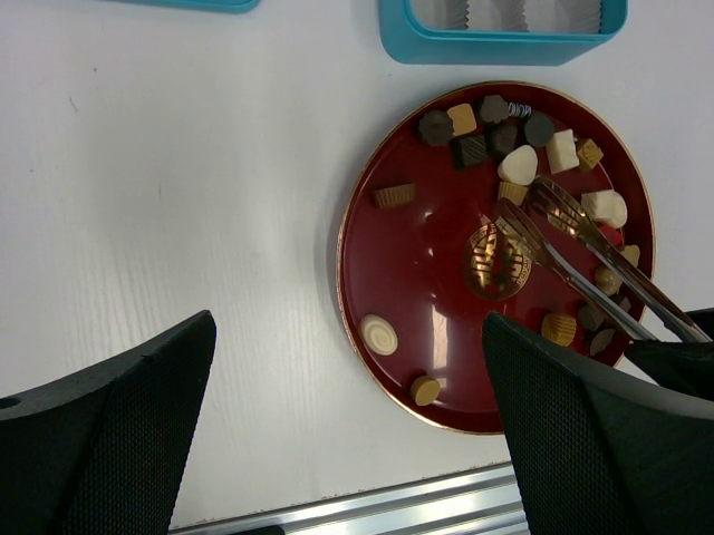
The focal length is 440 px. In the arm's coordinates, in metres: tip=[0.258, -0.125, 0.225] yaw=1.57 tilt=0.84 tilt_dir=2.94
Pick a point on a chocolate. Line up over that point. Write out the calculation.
Chocolate: at (435, 125)
Going straight down, the gripper lands at: (292, 277)
Error right in the image: about 0.111 m
Error up in the image: about 0.121 m
Image right, in the arm's axes = (cos(yaw), sin(yaw)) = (cos(1.57), sin(1.57)) = (0.001, 1.000)
Image up, in the arm's axes = (-sin(yaw), cos(yaw)) = (-1.000, 0.001)
Move = error right * image right + error up * image up = 0.111 * (0.001, 1.000) + 0.121 * (-1.000, 0.001) = (-0.121, 0.111) m
Goal = tip + move = (0.258, -0.125) + (-0.121, 0.111) = (0.137, -0.014) m
Length of the move = sqrt((-0.121)^2 + 0.111^2) = 0.164 m
Lined up before the move (within 0.02 m)? 0.164 >= 0.02, so no
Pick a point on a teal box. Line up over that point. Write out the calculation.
Teal box: at (409, 41)
Going straight down, the gripper lands at: (292, 277)
Error right in the image: about 0.084 m
Error up in the image: about 0.177 m
Image right, in the arm's axes = (cos(yaw), sin(yaw)) = (cos(1.57), sin(1.57)) = (0.001, 1.000)
Image up, in the arm's axes = (-sin(yaw), cos(yaw)) = (-1.000, 0.001)
Move = error right * image right + error up * image up = 0.084 * (0.001, 1.000) + 0.177 * (-1.000, 0.001) = (-0.177, 0.084) m
Goal = tip + move = (0.258, -0.125) + (-0.177, 0.084) = (0.081, -0.041) m
Length of the move = sqrt((-0.177)^2 + 0.084^2) = 0.196 m
Lined up before the move (within 0.02 m)? 0.196 >= 0.02, so no
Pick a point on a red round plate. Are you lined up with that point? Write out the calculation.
Red round plate: at (399, 255)
Going straight down, the gripper lands at: (292, 277)
Error right in the image: about 0.089 m
Error up in the image: about 0.017 m
Image right, in the arm's axes = (cos(yaw), sin(yaw)) = (cos(1.57), sin(1.57)) = (0.001, 1.000)
Image up, in the arm's axes = (-sin(yaw), cos(yaw)) = (-1.000, 0.001)
Move = error right * image right + error up * image up = 0.089 * (0.001, 1.000) + 0.017 * (-1.000, 0.001) = (-0.017, 0.089) m
Goal = tip + move = (0.258, -0.125) + (-0.017, 0.089) = (0.241, -0.036) m
Length of the move = sqrt((-0.017)^2 + 0.089^2) = 0.091 m
Lined up (within 0.02 m)? 0.091 >= 0.02, so no
